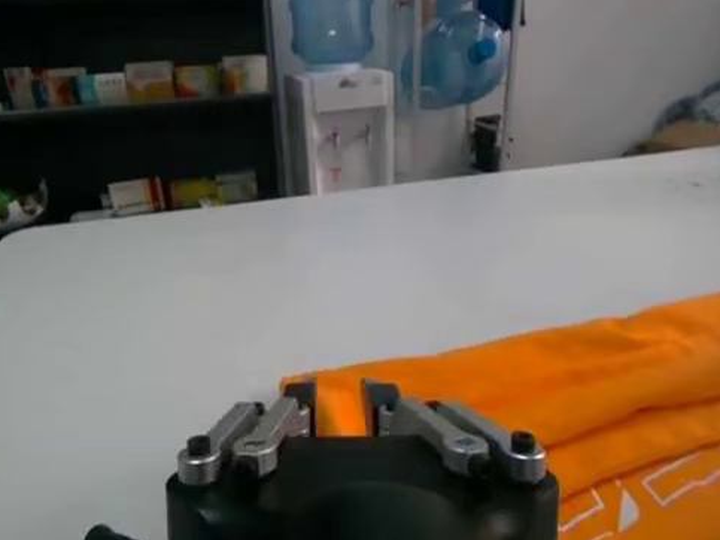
> What is the depth value of the shirt near (617, 384) in centimeters?
Around 28.1 cm
> What is the depth value of the spot at pixel (216, 284) in centimeters?
Around 43.8 cm
> What is the depth value of the spot at pixel (586, 513) in centimeters?
Around 22.2 cm
> What is the depth value of the spot at pixel (473, 130) in centimeters?
Around 201.1 cm
> What is the depth value of the spot at pixel (392, 30) in centimeters?
Around 164.8 cm
> What is the depth value of the spot at pixel (355, 245) in centimeters?
Around 50.8 cm
> How far off is the spot at pixel (653, 21) from whoever took this picture in centimeters?
Around 210.9 cm
